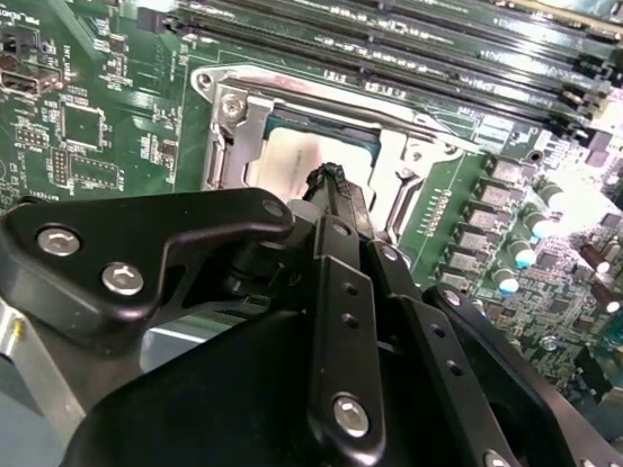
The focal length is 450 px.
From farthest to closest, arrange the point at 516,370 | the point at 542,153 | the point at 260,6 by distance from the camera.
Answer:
the point at 542,153, the point at 260,6, the point at 516,370

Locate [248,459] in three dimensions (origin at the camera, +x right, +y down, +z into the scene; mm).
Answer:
(-9, 31, 61)

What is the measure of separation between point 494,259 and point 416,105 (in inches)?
3.08

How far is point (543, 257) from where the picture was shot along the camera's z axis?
0.191 meters

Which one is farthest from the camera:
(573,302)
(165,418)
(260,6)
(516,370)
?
(573,302)

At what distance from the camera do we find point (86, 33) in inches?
6.17

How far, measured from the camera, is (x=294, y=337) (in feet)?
0.283

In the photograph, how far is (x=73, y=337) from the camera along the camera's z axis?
0.229 feet

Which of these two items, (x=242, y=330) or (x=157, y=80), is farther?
(x=157, y=80)

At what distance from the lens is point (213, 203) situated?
104mm

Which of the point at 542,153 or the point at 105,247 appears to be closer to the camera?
the point at 105,247

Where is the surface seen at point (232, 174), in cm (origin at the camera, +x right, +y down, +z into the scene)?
(-3.1, -2.3, 17.4)

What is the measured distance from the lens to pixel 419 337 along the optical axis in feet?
0.302

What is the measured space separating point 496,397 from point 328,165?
93 mm

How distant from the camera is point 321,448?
0.199 ft

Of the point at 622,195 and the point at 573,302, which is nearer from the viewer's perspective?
the point at 622,195

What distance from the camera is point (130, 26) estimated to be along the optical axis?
0.508 feet

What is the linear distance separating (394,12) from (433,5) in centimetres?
1.2

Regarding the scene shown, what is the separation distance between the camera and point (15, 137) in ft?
0.588

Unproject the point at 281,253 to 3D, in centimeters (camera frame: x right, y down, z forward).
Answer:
(-0.8, 0.5, 11.3)

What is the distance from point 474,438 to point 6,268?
0.257 ft

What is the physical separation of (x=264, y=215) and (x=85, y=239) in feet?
0.145

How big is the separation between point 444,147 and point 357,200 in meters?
0.042
